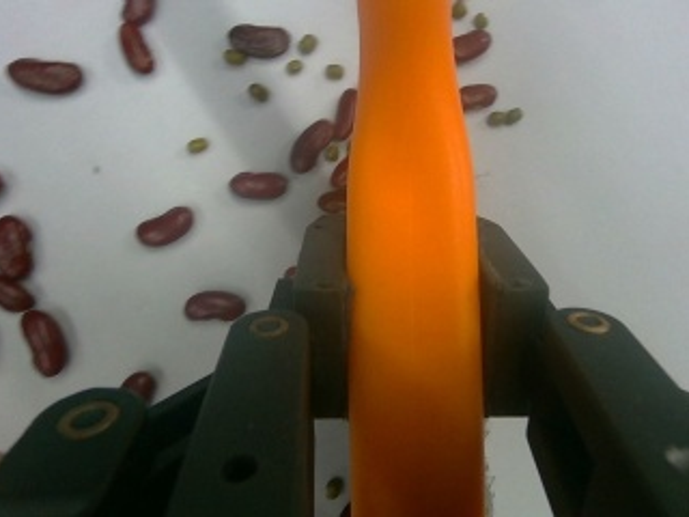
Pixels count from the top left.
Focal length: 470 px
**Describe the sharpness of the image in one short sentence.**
The image is slightly soft and lacks fine detail.

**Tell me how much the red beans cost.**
I can't tell the price of the red beans from the photo.

**Are the camera and the point at x=39, y=306 less than 7 inches apart?**
Yes.

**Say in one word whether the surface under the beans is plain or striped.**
Plain

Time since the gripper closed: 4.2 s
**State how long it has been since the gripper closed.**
It has been 4.2 s since the gripper closed.

**Is the orange handle at x=410, y=130 less than 4 inches from the camera?**
Yes.

**Give the depth of the point at x=412, y=222 relative to the camera. Answer in a sentence.**
Along the camera's viewing axis, the point at x=412, y=222 is 2.6 inches out.

